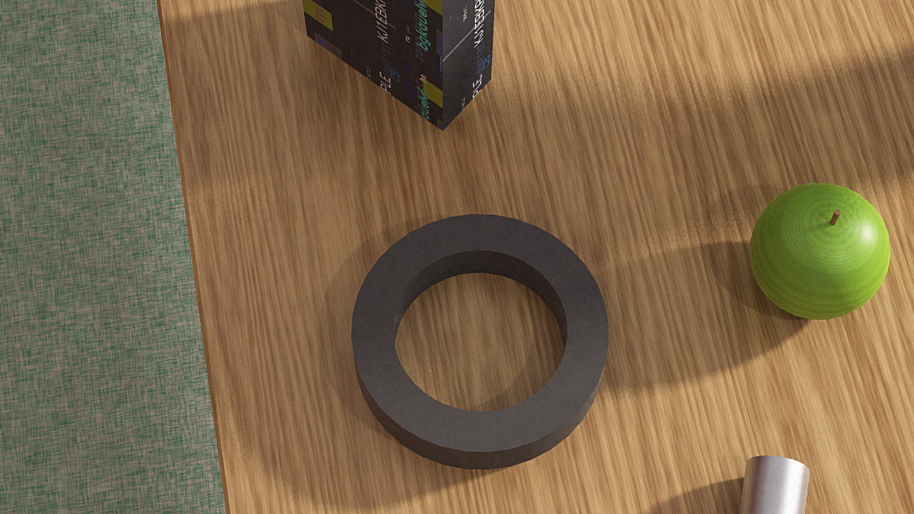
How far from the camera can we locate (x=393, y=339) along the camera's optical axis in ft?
2.392

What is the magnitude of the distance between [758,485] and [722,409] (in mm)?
49

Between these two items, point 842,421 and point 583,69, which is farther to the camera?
point 583,69

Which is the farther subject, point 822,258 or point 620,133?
point 620,133

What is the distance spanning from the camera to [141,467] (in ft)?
4.746

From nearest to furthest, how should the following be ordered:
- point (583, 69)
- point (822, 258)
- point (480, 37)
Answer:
1. point (822, 258)
2. point (480, 37)
3. point (583, 69)

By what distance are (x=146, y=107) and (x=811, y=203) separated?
100.6cm

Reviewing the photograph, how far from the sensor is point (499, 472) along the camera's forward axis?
0.717m

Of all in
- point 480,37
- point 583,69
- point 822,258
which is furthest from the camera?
point 583,69

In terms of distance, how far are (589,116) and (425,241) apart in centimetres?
11.3

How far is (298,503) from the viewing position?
710 millimetres

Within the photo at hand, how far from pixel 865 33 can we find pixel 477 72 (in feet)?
0.644

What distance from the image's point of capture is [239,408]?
728 millimetres

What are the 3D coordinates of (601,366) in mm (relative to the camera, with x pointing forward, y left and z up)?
(712, -62, -47)

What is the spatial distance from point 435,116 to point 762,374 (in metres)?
0.193

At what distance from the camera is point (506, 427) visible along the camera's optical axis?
0.700 metres

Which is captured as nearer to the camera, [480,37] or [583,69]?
[480,37]

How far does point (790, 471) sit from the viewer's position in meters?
0.690

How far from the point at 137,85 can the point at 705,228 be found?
3.146 ft

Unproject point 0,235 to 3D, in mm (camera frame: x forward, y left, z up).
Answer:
(1542, 425, 20)

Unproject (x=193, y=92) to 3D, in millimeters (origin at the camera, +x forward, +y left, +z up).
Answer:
(797, 127, 79)

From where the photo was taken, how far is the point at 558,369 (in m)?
0.712

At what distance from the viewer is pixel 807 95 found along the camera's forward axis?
0.799 metres
